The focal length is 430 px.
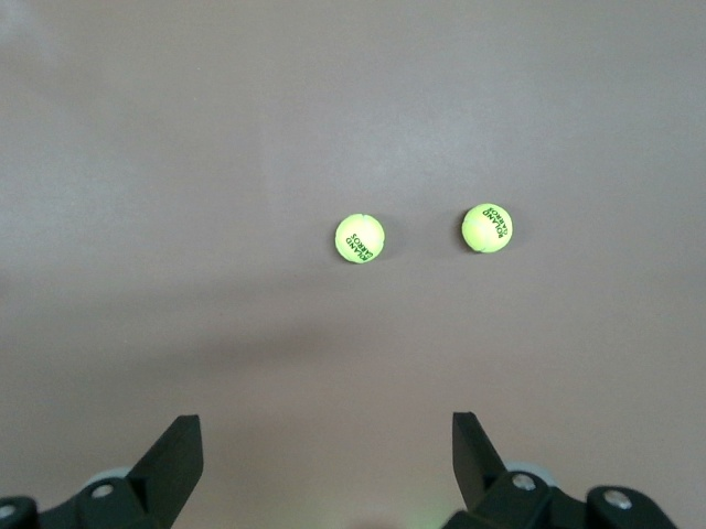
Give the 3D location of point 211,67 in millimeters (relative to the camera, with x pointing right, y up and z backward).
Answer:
(-203, 280, -597)

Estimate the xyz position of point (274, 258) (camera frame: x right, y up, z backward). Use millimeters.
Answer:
(-121, 12, -638)

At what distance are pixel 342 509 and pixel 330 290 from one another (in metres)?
0.369

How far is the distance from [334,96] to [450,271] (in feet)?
1.003

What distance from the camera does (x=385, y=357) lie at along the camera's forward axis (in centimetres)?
66.2

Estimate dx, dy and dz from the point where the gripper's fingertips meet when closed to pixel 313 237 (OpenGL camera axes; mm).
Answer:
(-51, 102, -470)

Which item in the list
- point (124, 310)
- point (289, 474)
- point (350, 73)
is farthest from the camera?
point (289, 474)

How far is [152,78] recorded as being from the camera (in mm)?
598

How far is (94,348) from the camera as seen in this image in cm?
65.6

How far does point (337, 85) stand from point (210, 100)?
0.182 m

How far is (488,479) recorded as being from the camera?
11.4 cm

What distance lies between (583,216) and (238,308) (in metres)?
0.534

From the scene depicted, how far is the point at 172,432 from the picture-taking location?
0.443 ft

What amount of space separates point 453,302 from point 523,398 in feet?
0.638

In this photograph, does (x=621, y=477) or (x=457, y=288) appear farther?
(x=621, y=477)

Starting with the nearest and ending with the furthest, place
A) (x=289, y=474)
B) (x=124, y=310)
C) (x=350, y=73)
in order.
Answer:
(x=350, y=73) → (x=124, y=310) → (x=289, y=474)

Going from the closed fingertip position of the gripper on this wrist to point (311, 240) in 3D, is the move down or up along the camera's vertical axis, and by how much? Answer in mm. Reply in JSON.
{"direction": "up", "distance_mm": 97}

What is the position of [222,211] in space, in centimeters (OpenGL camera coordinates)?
(-19.6, 8.1, -62.7)

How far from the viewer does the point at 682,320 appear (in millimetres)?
655

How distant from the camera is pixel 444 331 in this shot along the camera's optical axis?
656mm

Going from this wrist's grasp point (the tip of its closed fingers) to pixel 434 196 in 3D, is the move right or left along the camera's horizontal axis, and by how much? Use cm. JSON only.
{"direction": "right", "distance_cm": 12.6}

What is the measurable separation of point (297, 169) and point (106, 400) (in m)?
0.472

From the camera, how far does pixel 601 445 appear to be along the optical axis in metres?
0.685

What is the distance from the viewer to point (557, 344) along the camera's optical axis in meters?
0.660

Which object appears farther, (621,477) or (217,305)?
(621,477)

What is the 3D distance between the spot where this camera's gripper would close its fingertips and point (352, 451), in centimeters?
57.2

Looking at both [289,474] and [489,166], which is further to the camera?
[289,474]
